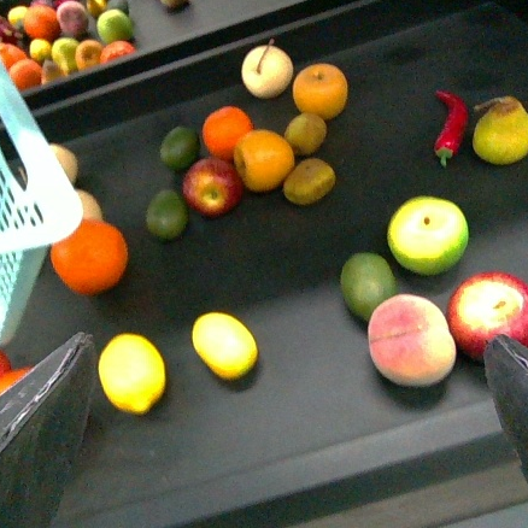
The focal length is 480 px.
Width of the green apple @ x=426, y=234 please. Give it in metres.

Roughly 0.082 m.

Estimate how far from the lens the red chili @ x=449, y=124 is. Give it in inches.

Roughly 25.6 in.

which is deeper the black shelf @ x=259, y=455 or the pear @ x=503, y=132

The pear.

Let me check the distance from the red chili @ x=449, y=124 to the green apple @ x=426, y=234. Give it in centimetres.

Roughly 23.7 cm.

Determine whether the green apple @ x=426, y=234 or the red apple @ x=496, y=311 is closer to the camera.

The red apple.

